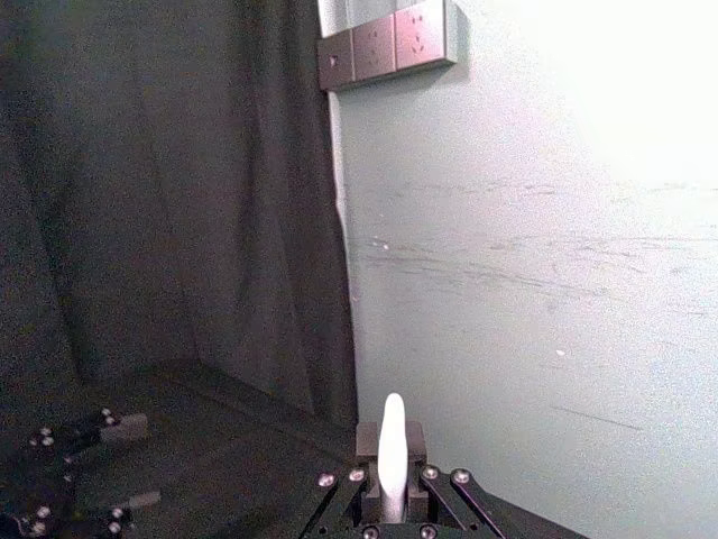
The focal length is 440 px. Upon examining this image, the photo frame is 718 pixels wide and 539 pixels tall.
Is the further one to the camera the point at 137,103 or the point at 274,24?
the point at 274,24

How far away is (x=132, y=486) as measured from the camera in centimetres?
47.6

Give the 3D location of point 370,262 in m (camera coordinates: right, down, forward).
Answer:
(0.025, -0.016, 0.880)

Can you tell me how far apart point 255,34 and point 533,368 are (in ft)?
2.427

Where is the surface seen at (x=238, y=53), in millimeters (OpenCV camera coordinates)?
(-210, -381, 770)

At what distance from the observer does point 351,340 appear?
36.00 inches

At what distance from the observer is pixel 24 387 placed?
2.233 feet

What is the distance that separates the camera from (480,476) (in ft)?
2.614

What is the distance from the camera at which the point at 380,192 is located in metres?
0.832

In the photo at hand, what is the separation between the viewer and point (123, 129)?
2.300 feet

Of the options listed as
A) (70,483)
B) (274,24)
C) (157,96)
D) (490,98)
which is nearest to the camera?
(70,483)

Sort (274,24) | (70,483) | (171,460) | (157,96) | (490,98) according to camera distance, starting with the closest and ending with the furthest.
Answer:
(70,483) < (171,460) < (490,98) < (157,96) < (274,24)

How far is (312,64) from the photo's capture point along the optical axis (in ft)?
2.675

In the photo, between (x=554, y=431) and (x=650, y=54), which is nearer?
(x=650, y=54)

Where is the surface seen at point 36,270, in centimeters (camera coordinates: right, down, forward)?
(-48.7, -0.1, 66.2)

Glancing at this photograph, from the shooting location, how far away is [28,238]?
0.647 m

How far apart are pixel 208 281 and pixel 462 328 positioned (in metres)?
0.475

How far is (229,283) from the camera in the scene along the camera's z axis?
0.848 meters

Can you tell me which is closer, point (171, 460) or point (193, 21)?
point (171, 460)

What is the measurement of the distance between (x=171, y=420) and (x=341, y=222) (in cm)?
47.2

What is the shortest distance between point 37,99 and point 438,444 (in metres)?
0.871

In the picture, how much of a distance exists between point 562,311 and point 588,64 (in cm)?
33.9

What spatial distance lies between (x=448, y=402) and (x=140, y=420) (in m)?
0.581
